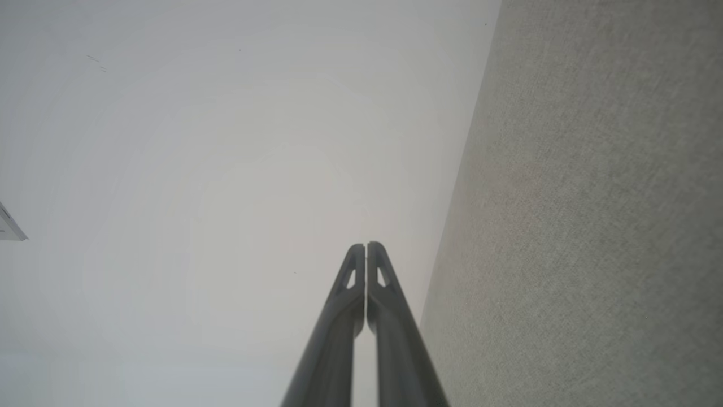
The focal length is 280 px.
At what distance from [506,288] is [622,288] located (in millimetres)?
121

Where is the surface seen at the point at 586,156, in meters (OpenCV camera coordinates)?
(0.140, -0.028, 0.169)

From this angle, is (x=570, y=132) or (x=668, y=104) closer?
(x=668, y=104)

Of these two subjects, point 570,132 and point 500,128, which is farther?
point 500,128

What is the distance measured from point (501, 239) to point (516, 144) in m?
0.093

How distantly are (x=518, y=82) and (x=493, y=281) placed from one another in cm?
19.6

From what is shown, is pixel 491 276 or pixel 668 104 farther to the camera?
pixel 491 276

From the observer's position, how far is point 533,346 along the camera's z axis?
217 millimetres

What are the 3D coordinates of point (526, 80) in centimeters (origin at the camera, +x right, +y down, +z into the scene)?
(14.5, -10.6, 23.9)

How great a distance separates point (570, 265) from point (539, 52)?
0.553 ft

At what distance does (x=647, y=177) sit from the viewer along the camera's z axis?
130 millimetres

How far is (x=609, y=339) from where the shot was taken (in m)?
0.151

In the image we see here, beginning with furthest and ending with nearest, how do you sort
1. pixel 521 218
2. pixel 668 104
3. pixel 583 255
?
pixel 521 218 → pixel 583 255 → pixel 668 104

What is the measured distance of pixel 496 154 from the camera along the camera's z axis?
292mm

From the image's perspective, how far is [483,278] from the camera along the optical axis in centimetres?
30.9

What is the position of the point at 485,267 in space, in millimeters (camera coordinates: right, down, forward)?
(138, 73, 305)

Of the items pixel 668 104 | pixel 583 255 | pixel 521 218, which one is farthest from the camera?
pixel 521 218

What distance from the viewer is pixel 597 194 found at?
0.526 ft

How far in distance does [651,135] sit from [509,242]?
14.7 centimetres

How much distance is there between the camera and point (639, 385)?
13.2 centimetres

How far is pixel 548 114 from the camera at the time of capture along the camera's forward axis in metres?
0.206

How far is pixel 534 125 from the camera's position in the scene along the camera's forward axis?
223 mm

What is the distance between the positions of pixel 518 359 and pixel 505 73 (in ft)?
0.896
